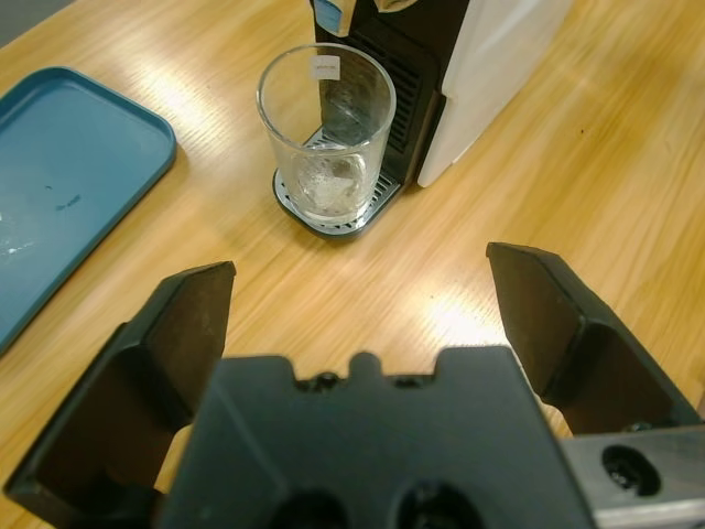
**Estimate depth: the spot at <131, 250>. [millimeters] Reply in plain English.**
The camera is separated from the spot at <131, 250> by 249 mm.

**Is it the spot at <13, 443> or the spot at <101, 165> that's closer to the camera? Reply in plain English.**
Of the spot at <13, 443> and the spot at <101, 165>, the one in front from the camera's view is the spot at <13, 443>.

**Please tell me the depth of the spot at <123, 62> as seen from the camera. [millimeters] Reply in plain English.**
Along the camera's viewing axis, the spot at <123, 62> is 304 mm out.

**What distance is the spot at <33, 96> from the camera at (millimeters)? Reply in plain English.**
The camera is separated from the spot at <33, 96> by 281 mm.

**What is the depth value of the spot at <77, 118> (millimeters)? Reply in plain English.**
The spot at <77, 118> appears at a camera distance of 277 mm.

